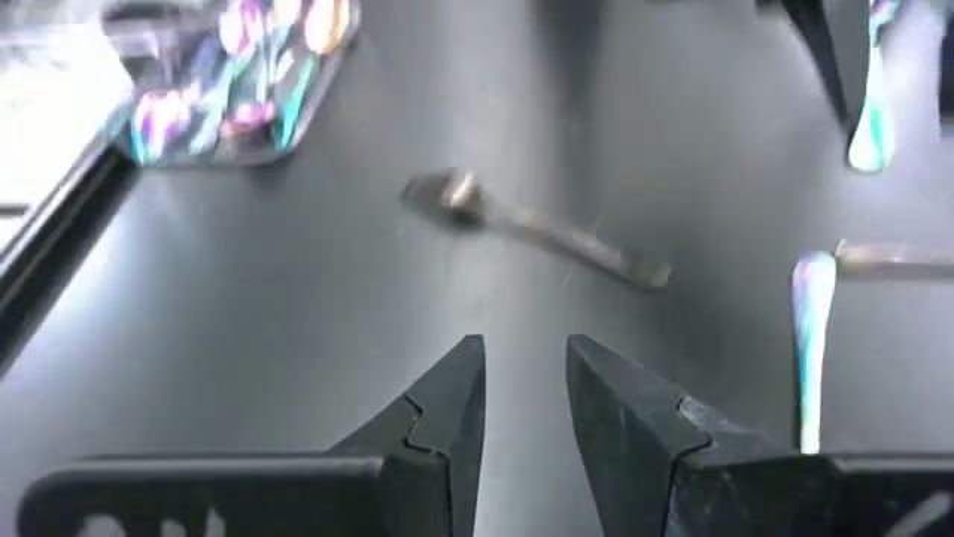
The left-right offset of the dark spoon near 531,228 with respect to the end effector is 1.9cm right.
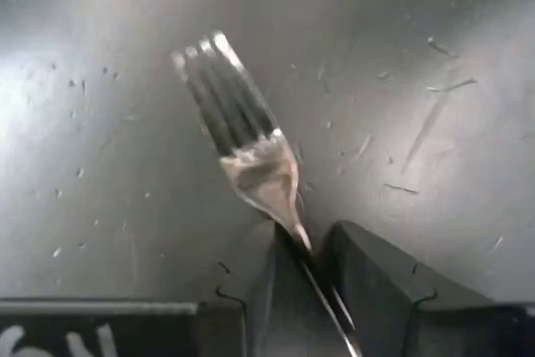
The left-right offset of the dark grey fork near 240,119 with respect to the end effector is 2.3cm left.
